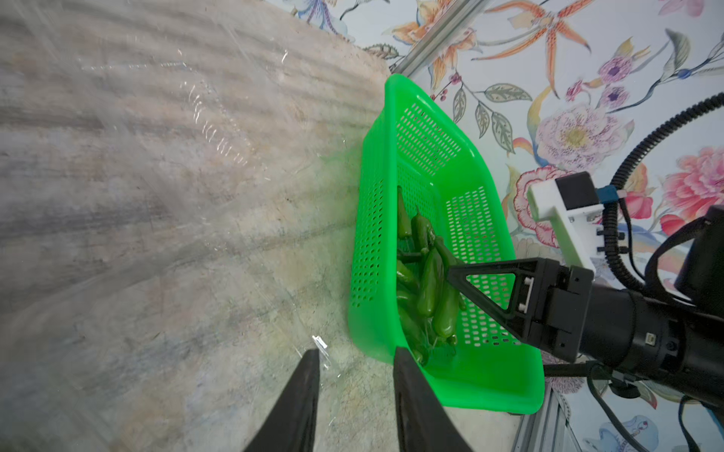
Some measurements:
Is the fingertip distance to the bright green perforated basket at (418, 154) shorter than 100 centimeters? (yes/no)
Yes
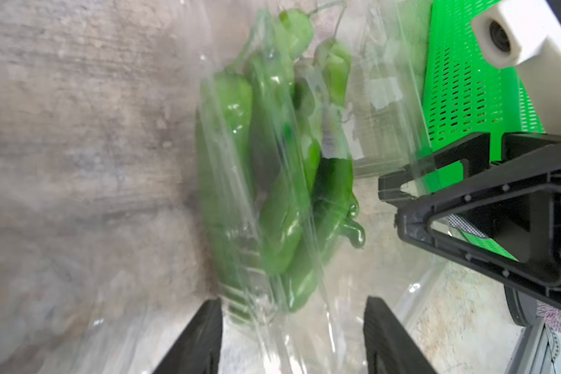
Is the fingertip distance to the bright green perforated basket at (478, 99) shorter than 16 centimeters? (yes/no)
No
